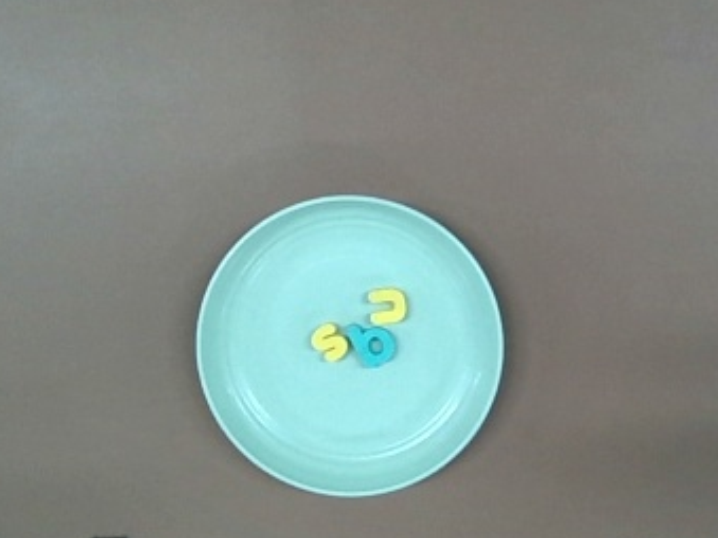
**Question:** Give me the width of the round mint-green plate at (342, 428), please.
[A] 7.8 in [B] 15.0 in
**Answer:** A

